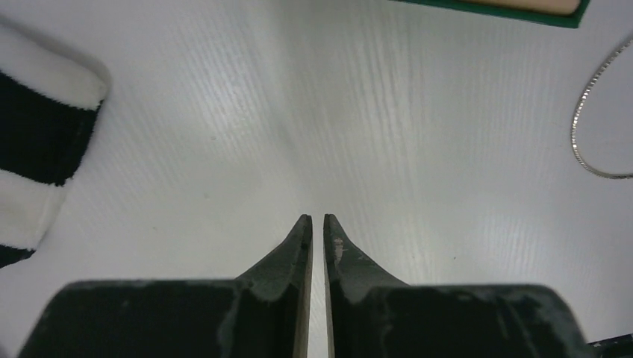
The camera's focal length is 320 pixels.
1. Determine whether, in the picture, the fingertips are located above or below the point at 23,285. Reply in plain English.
In the picture, the fingertips are above the point at 23,285.
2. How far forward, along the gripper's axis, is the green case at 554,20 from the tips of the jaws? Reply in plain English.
Approx. 7 centimeters.
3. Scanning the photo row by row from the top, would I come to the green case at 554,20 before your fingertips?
Yes.
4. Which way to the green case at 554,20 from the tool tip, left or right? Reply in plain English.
It's right for the green case at 554,20.
